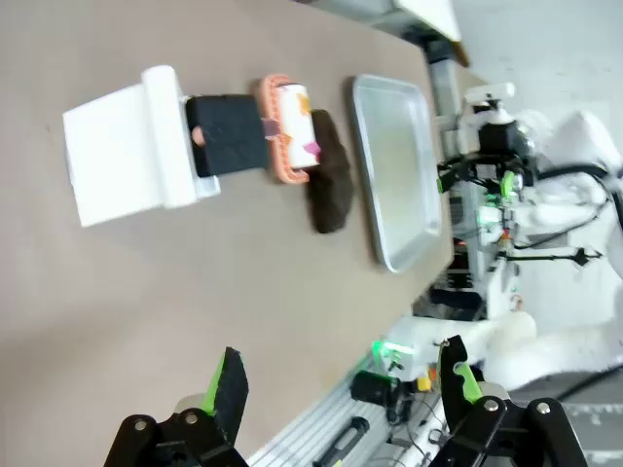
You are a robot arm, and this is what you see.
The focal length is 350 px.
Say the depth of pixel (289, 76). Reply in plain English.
In camera coordinates, pixel (289, 76) has a depth of 45.8 cm.
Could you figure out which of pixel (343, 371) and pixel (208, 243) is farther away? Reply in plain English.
Between pixel (208, 243) and pixel (343, 371), the one that lies farther from the camera is pixel (343, 371).
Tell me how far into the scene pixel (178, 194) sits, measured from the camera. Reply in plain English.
In this image, the depth of pixel (178, 194) is roughly 24.5 cm.
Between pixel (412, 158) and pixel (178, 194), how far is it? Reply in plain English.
Measured point to point, pixel (178, 194) and pixel (412, 158) are 61.6 cm apart.
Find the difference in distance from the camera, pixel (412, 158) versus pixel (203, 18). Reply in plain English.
The range offset of pixel (412, 158) beyond pixel (203, 18) is 40.3 cm.
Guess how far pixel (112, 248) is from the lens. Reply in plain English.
In camera coordinates, pixel (112, 248) has a depth of 28.2 cm.
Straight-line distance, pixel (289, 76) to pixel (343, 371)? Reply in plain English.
The distance separating pixel (289, 76) and pixel (343, 371) is roughly 45.9 cm.
